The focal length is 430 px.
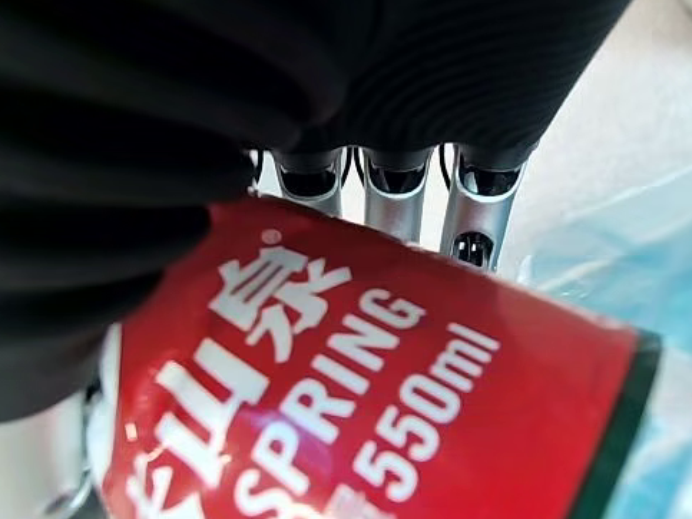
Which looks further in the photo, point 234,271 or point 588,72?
point 588,72

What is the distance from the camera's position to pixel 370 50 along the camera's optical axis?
0.057 metres

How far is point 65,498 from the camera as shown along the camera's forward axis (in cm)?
7.8

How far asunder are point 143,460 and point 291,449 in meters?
0.025

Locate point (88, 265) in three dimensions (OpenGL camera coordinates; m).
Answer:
(-0.031, -0.001, -0.053)

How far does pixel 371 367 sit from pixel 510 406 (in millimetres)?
22

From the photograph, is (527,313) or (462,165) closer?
(527,313)

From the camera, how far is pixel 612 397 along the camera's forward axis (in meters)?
0.064

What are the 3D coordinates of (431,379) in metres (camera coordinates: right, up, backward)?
(0.013, -0.019, -0.067)

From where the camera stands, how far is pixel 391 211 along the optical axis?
0.412 feet

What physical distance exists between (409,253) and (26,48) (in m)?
0.062

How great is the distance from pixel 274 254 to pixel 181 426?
3.3 cm

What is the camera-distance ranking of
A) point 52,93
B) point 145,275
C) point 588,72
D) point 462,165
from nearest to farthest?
point 52,93 → point 145,275 → point 462,165 → point 588,72

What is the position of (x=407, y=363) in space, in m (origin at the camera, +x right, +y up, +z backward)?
(0.010, -0.017, -0.068)

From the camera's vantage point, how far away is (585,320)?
0.074 metres

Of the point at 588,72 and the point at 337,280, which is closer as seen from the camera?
the point at 337,280

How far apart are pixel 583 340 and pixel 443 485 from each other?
0.034 meters

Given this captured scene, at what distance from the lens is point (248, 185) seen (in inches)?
2.44

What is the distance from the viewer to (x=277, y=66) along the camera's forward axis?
2.02 inches

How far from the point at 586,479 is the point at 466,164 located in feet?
0.225

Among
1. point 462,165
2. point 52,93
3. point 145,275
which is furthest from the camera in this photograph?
point 462,165

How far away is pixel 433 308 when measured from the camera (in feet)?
0.244

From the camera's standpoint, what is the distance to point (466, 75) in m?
0.063
